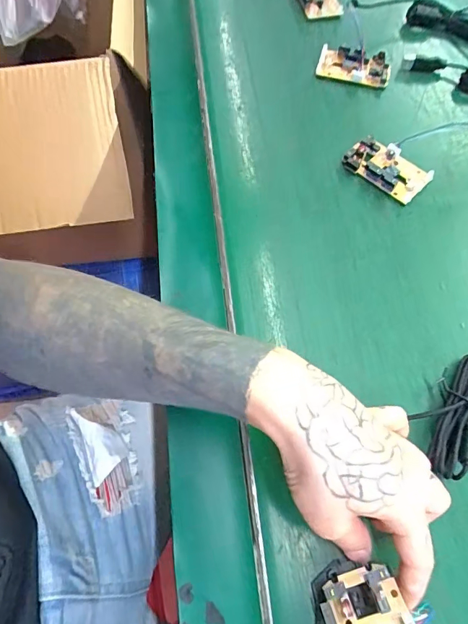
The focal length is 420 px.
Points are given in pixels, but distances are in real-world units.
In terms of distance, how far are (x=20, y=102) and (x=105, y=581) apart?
1.790ft

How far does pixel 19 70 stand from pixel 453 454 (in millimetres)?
574

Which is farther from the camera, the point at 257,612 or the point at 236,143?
the point at 236,143

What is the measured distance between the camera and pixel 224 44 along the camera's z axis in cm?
51.5

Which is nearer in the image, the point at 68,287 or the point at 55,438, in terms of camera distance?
the point at 68,287

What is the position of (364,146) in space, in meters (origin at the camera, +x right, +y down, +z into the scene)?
(0.128, -0.162, 0.410)

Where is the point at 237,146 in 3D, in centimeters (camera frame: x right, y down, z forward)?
(0.3, -16.4, 41.5)

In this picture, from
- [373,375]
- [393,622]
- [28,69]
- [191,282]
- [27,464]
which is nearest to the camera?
[393,622]

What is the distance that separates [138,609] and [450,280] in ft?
1.385

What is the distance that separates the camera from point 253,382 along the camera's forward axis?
22.0 cm

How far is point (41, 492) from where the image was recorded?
38.8 centimetres

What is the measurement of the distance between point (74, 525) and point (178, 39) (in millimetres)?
537

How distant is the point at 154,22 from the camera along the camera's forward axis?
0.528m

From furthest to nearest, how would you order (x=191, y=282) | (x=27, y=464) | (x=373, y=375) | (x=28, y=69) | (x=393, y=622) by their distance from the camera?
1. (x=28, y=69)
2. (x=27, y=464)
3. (x=191, y=282)
4. (x=373, y=375)
5. (x=393, y=622)

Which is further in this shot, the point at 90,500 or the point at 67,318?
the point at 90,500

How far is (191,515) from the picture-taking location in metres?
0.271

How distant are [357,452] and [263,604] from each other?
0.126 metres

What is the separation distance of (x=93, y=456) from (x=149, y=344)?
0.238 metres

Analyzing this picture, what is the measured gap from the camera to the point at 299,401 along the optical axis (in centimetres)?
21.1

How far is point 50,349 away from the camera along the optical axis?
250 mm

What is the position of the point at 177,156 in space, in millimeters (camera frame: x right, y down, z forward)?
(-57, -156, 419)

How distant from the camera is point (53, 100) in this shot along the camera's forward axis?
0.515 meters

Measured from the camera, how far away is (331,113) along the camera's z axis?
1.480 feet
